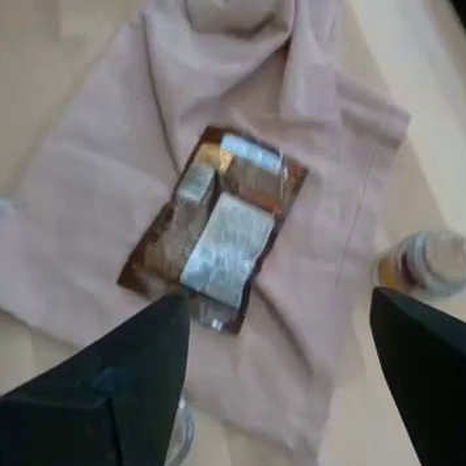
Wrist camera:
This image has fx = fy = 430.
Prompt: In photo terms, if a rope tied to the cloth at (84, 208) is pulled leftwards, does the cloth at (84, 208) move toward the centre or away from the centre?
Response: Away from the centre

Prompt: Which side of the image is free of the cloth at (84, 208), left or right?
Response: Right

